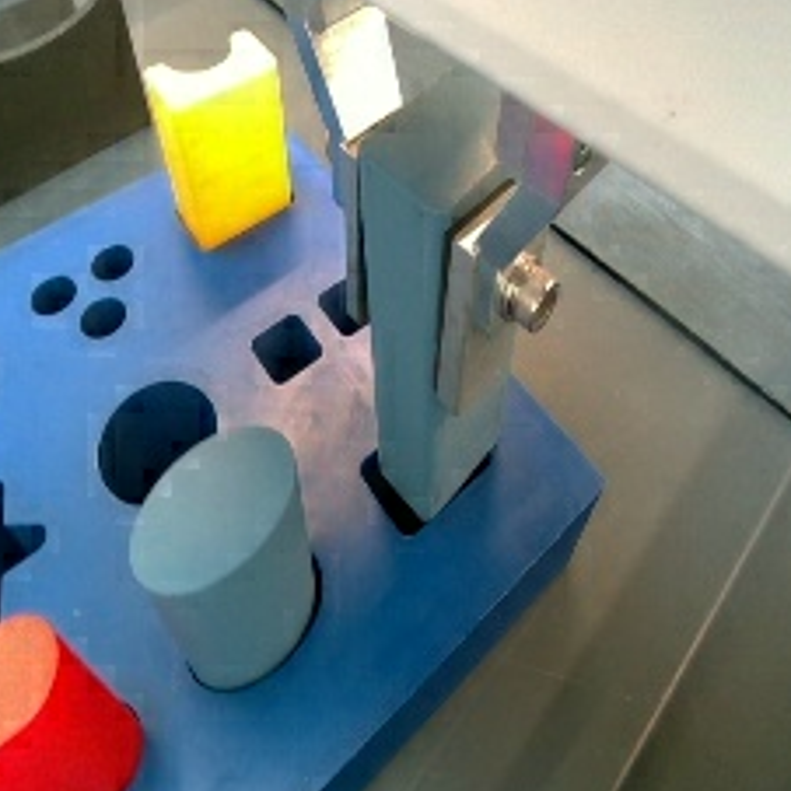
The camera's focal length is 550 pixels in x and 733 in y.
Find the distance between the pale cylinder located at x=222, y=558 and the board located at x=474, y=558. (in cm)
8.9 centimetres
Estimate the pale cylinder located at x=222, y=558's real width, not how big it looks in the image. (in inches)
1.8 inches
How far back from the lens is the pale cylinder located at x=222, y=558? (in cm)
12.7 centimetres
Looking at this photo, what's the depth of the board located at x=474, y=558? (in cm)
18.3 centimetres
